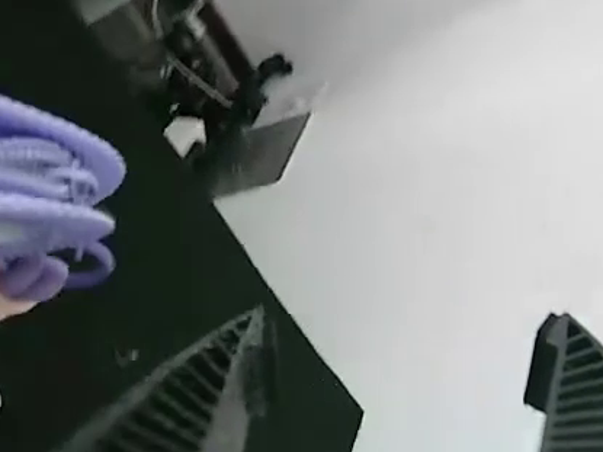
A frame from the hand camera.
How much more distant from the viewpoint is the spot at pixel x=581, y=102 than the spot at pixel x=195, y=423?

74.8 centimeters.

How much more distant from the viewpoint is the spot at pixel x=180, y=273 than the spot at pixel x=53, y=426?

12.3 centimeters.

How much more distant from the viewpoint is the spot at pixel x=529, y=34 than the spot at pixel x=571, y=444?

93.8 centimeters.

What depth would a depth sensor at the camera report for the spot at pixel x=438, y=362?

67.6 centimeters.

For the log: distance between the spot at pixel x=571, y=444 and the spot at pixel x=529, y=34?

104.9 centimeters.

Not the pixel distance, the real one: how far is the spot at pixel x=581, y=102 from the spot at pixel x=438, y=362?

41.2 centimeters.

